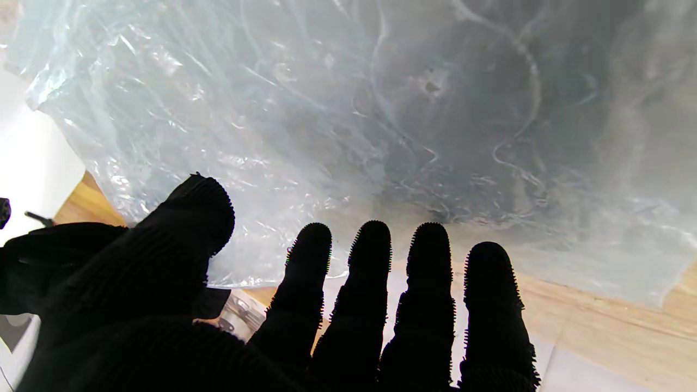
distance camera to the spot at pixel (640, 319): 5.9 inches
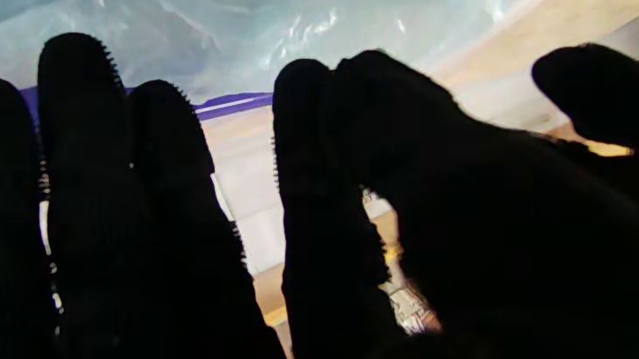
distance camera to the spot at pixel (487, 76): 26.8 inches
